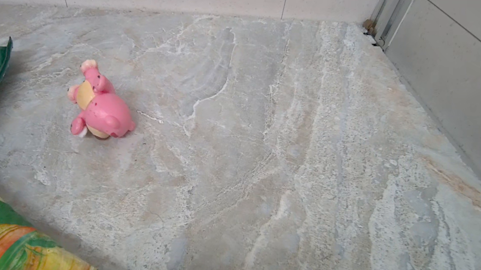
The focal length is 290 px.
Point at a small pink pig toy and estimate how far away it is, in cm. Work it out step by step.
Pixel: (104, 116)
Opposite edges: (73, 120), (114, 91)
Apparent span = sqrt((114 - 73)^2 + (120 - 91)^2) = 50 px
Real span ≈ 3.9 cm
Depth = focal length * real span / apparent span = 290 * 3.9 / 50 = 22.6 cm
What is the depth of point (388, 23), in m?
0.401
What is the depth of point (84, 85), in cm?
22.7
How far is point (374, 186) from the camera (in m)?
0.232
